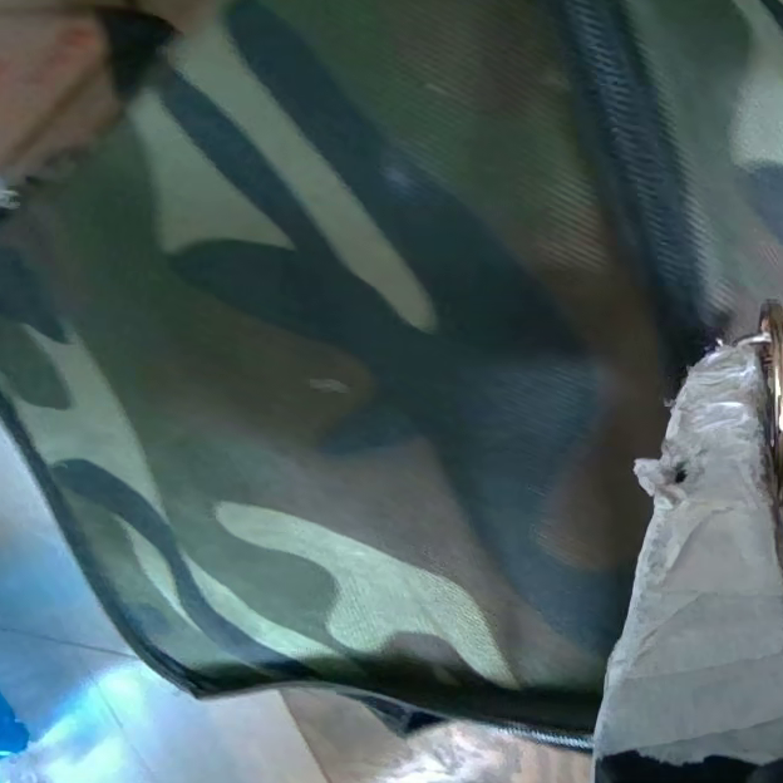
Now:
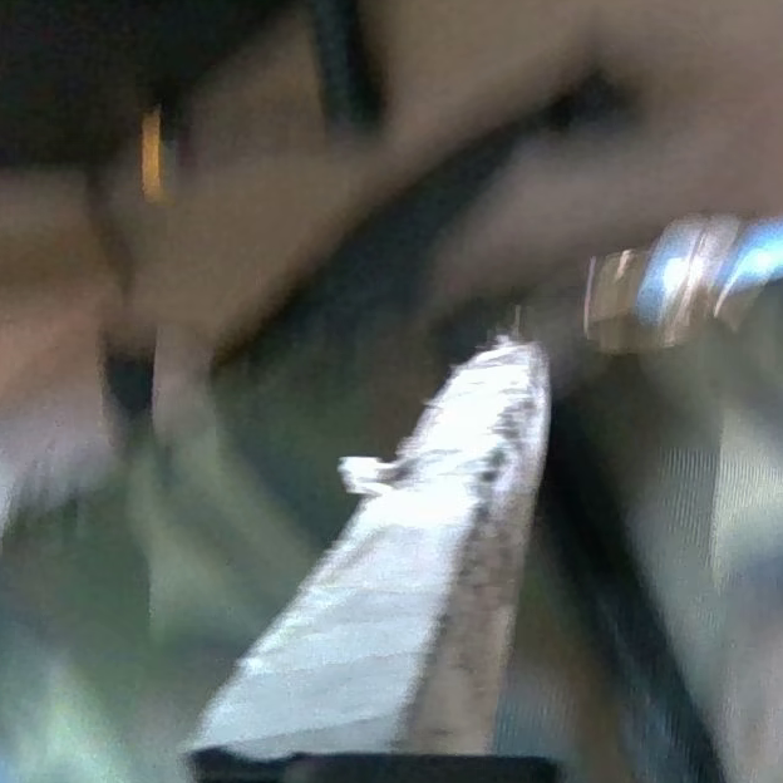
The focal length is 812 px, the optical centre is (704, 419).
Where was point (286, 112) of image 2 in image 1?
out of view
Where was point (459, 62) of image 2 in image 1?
out of view
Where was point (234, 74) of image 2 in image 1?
out of view
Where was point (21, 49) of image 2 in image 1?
out of view
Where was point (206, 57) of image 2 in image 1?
out of view
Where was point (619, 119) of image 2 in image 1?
out of view
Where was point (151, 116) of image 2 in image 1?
out of view
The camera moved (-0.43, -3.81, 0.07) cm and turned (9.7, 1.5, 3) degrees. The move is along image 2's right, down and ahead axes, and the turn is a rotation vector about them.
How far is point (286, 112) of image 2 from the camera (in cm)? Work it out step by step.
In image 1: out of view, so can't triangulate
Depth by eye ≈ 38.4 cm
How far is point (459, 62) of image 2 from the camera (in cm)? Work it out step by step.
In image 1: out of view, so can't triangulate
Depth by eye ≈ 33.0 cm
